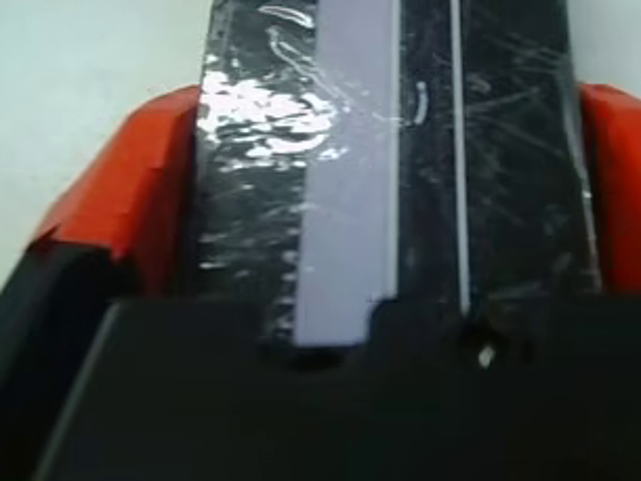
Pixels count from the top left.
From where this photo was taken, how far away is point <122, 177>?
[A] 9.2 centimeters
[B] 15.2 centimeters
[A] 9.2 centimeters
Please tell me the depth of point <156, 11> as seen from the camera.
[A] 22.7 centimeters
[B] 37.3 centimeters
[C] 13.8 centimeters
[C] 13.8 centimeters
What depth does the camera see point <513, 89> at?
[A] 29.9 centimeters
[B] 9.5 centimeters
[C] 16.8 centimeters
[B] 9.5 centimeters
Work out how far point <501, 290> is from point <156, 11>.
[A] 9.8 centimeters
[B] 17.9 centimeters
[A] 9.8 centimeters
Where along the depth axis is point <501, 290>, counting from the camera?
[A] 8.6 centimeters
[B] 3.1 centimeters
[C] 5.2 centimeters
[A] 8.6 centimeters
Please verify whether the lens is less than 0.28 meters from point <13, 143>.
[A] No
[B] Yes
[B] Yes
